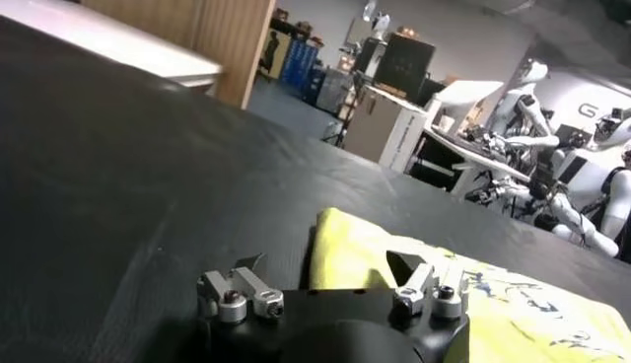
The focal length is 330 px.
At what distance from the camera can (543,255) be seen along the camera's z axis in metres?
0.50

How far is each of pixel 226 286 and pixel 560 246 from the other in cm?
64.9

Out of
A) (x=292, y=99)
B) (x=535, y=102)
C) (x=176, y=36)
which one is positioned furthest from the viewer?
(x=292, y=99)

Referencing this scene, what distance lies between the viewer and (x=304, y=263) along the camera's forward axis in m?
0.25

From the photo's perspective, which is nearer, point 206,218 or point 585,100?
point 206,218

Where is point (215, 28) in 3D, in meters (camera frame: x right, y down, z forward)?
(-0.370, -0.587, 1.199)

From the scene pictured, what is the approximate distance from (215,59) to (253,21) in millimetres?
256

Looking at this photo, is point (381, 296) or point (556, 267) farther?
point (556, 267)

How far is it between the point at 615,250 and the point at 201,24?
2121 mm

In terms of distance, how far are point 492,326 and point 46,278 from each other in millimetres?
259

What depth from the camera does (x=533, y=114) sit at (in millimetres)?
2463

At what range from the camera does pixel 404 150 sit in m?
1.23

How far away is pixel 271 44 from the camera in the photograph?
6856mm

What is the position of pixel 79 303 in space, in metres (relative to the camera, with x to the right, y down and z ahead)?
(-0.109, 0.054, 0.149)

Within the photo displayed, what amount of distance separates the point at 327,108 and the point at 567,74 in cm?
507.6

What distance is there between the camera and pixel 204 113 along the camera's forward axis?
1.630 ft

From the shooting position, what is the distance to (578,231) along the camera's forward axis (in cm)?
154.6

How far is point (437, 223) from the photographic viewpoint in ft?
1.47

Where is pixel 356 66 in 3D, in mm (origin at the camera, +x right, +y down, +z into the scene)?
(393, -1141, 3091)

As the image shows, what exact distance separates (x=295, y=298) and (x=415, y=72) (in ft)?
7.04

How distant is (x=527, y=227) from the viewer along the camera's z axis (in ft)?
2.02

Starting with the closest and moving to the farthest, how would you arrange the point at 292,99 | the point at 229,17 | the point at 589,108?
the point at 229,17 < the point at 292,99 < the point at 589,108

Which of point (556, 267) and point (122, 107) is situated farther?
point (556, 267)
